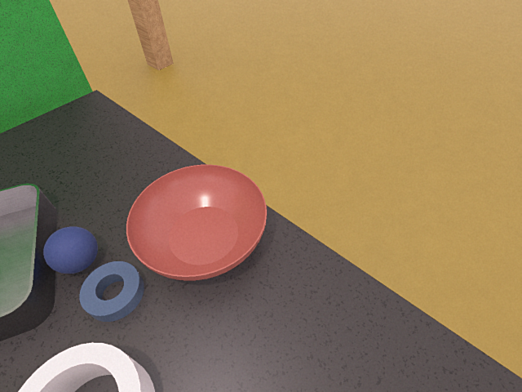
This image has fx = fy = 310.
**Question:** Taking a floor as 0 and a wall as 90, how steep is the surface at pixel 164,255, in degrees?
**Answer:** 34

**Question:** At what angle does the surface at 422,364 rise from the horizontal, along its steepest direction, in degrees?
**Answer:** 0

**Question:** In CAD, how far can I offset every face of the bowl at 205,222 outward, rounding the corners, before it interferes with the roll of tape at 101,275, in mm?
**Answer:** 18

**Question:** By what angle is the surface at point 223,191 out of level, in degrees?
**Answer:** 41

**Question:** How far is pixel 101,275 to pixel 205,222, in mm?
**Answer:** 141

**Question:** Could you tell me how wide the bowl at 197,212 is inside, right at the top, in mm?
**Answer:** 168

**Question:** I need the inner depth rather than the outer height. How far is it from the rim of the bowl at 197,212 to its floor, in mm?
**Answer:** 47

